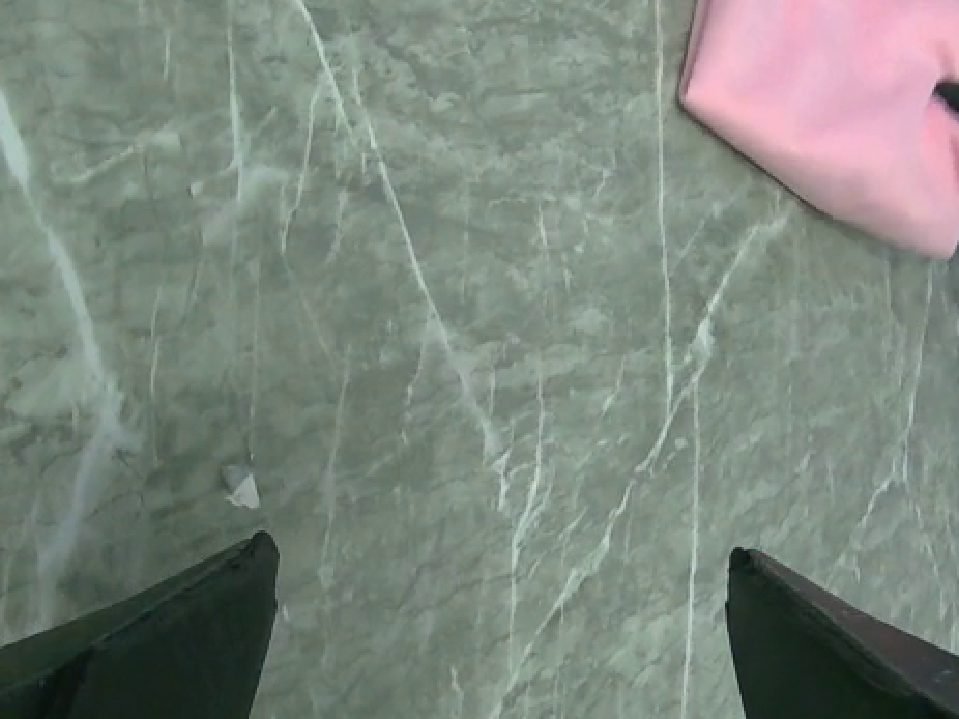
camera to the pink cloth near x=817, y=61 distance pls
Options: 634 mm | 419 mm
419 mm

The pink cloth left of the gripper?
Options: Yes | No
No

